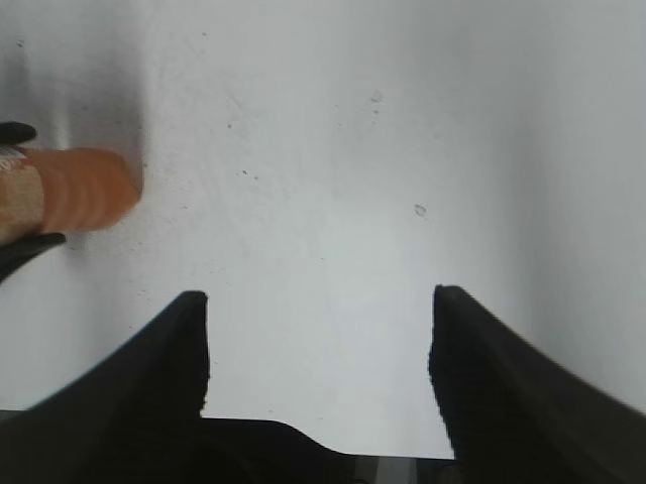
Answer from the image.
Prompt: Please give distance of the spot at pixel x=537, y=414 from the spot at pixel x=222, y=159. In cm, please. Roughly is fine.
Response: 33cm

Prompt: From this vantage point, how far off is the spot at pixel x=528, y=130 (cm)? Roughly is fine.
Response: 34cm

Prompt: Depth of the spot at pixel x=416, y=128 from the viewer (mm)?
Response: 346mm

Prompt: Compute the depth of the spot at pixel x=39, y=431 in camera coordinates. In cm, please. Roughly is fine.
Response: 7cm

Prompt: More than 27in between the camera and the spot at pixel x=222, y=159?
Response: no

